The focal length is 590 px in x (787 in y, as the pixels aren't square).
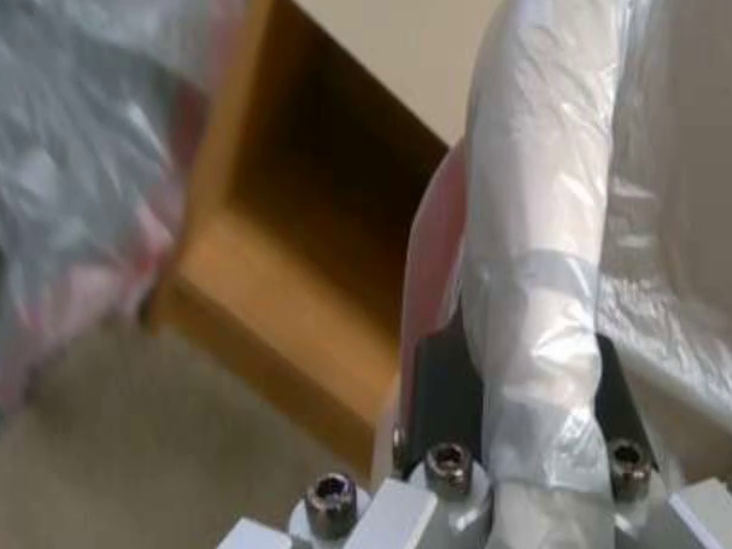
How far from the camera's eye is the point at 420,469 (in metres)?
0.10

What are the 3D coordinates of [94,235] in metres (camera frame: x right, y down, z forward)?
(-0.151, -0.016, 0.357)

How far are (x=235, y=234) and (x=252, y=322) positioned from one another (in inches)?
2.57

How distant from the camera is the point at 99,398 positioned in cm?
46.1

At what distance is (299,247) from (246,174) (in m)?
0.07

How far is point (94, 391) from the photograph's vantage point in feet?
1.51

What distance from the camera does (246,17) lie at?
0.36m

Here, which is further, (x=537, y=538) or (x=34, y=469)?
(x=34, y=469)

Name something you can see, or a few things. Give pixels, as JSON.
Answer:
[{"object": "trash can", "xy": [533, 175]}]

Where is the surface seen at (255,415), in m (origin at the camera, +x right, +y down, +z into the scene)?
(-0.091, 0.089, 0.509)

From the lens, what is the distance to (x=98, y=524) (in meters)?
0.42

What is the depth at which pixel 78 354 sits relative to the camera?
47.2 centimetres

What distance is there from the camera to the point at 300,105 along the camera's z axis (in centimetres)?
63.8

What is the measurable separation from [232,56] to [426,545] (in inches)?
13.03

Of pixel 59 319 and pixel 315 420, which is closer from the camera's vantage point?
pixel 59 319

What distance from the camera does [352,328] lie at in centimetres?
52.8

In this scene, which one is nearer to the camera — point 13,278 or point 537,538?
point 537,538

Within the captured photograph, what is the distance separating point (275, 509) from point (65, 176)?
0.783ft
